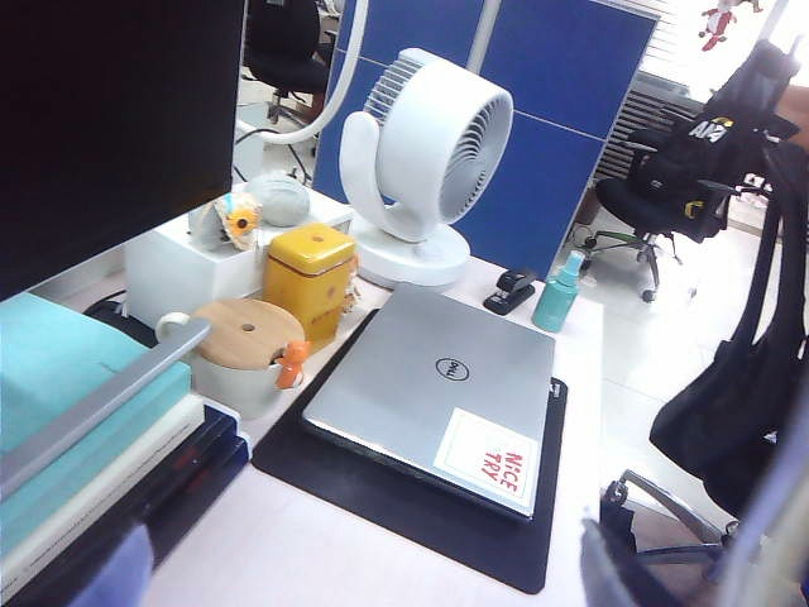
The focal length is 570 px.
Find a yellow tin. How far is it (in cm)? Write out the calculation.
Location: (307, 275)
Endpoints: (265, 268), (346, 290)
Span in the image = √((346 − 265)² + (290 − 268)²) = 84 px
Actual span ≈ 9.1 cm
Distance = focal length × actual span / span in the image = 570 × 9.1 / 84 = 61.8 cm
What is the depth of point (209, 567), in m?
0.41
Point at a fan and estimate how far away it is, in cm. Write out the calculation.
Location: (422, 148)
Endpoints: (376, 283), (448, 62)
Span in the image = √((448 − 376)² + (283 − 62)²) = 232 px
Actual span ≈ 30.7 cm
Distance = focal length × actual span / span in the image = 570 × 30.7 / 232 = 75.4 cm
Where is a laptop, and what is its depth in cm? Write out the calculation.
Location: (436, 395)
Endpoints: (347, 352), (543, 431)
Span in the image = √((543 − 347)² + (431 − 352)²) = 211 px
Actual span ≈ 22.4 cm
Distance = focal length × actual span / span in the image = 570 × 22.4 / 211 = 60.5 cm
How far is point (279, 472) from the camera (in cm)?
49.4
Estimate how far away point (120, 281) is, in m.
0.67
